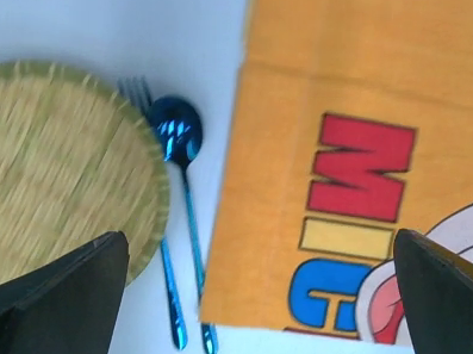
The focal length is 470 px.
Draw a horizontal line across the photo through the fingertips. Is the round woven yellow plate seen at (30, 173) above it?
yep
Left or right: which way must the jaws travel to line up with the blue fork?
left
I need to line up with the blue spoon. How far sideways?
left by 5.6 cm
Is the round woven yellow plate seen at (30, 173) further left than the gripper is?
yep
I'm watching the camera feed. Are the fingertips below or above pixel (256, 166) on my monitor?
below
